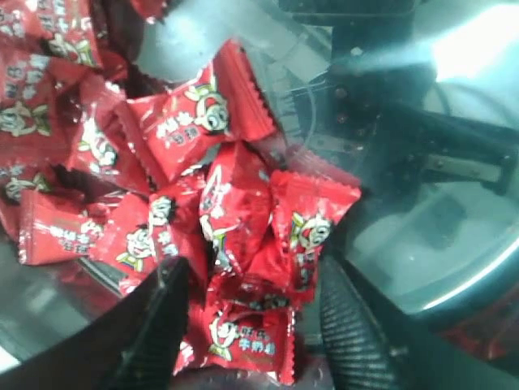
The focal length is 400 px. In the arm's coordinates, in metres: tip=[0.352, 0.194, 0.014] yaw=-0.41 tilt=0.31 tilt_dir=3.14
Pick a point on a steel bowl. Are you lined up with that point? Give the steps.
Steel bowl: pixel (405, 240)
Where the gripper would land: (257, 283)
Gap right in the image ≈ 0.042 m
Gap up in the image ≈ 0.006 m
Image right, in the arm's axes = (cos(yaw), sin(yaw)) = (cos(-0.41), sin(-0.41)) = (0.917, -0.399)
Image up, in the arm's axes = (-sin(yaw), cos(yaw)) = (0.399, 0.917)
Move = gap right * image right + gap up * image up = 0.042 * (0.917, -0.399) + 0.006 * (0.399, 0.917) = (0.041, -0.011) m
Goal = tip + move = (0.352, 0.194) + (0.041, -0.011) = (0.393, 0.183) m
Distance to move = sqrt(0.041^2 + (-0.011)^2) = 0.042 m
Lined up (within 0.02 m)? 0.042 >= 0.02, so no
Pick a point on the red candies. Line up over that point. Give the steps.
Red candies: pixel (220, 203)
Where the gripper would land: (257, 283)
Gap right in the image ≈ -0.012 m
Gap up in the image ≈ 0.023 m
Image right, in the arm's axes = (cos(yaw), sin(yaw)) = (cos(-0.41), sin(-0.41)) = (0.917, -0.399)
Image up, in the arm's axes = (-sin(yaw), cos(yaw)) = (0.399, 0.917)
Move = gap right * image right + gap up * image up = -0.012 * (0.917, -0.399) + 0.023 * (0.399, 0.917) = (-0.002, 0.026) m
Goal = tip + move = (0.352, 0.194) + (-0.002, 0.026) = (0.350, 0.220) m
Distance to move = sqrt((-0.002)^2 + 0.026^2) = 0.026 m
Lined up to begin with (within 0.02 m)? 0.026 >= 0.02, so no
